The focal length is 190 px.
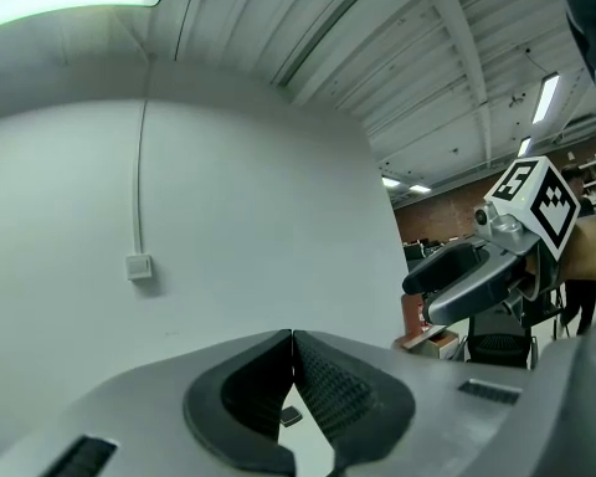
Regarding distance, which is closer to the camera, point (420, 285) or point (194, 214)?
point (420, 285)

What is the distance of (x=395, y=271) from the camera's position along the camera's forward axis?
158.7 centimetres

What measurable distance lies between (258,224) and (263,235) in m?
0.06

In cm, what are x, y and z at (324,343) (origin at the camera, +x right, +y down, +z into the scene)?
(1.4, 5.5, 9.0)

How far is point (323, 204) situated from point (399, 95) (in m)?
1.67

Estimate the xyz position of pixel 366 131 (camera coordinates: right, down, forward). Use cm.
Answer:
(92.0, -143.1, 221.2)

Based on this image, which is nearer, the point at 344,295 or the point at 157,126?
the point at 157,126

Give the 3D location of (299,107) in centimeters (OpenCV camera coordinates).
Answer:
(1.9, -109.0, 136.6)

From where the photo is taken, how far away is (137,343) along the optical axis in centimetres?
50.2

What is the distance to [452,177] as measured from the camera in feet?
14.95

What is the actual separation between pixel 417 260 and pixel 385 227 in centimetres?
247.1

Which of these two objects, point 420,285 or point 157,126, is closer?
point 420,285

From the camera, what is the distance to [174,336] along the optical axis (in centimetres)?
59.1

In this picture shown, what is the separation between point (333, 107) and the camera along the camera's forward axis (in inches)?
66.50

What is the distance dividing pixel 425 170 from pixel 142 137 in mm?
5099

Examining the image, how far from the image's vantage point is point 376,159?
3.07 meters

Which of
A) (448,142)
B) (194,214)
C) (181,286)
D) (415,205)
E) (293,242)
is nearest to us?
(181,286)

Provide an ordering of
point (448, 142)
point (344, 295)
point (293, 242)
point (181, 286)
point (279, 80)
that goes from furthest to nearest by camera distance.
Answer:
1. point (448, 142)
2. point (279, 80)
3. point (344, 295)
4. point (293, 242)
5. point (181, 286)

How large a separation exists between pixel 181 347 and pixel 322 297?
0.74 metres

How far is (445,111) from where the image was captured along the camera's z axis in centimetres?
183.8

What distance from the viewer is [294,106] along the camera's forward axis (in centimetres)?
133.4

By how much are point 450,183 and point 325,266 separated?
5996mm

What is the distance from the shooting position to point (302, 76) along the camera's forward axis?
1243 millimetres
